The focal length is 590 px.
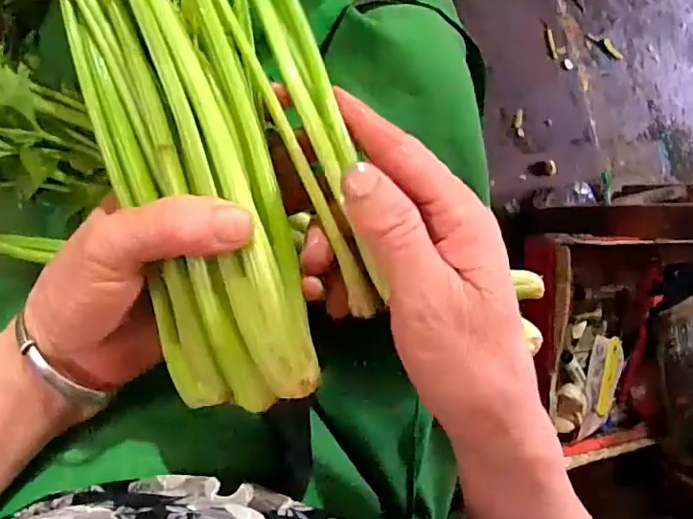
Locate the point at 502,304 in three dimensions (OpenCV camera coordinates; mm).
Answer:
(60, 16, 221)

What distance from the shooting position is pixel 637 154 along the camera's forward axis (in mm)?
1080

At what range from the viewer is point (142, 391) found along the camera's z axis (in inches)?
11.08

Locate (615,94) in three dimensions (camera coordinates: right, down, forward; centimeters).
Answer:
(54.3, -33.0, 105.1)

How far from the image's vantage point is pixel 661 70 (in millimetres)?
1071

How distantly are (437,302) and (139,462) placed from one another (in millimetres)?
165

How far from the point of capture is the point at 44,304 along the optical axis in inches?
8.69

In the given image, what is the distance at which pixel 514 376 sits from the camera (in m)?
0.219

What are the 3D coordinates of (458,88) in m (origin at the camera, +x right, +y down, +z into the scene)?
(0.073, -0.107, 0.357)

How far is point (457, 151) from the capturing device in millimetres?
342

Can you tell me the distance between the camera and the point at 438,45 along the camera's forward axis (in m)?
0.357

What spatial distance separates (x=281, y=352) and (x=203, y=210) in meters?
0.062

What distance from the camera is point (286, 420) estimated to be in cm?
30.5

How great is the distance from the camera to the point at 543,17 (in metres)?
0.860
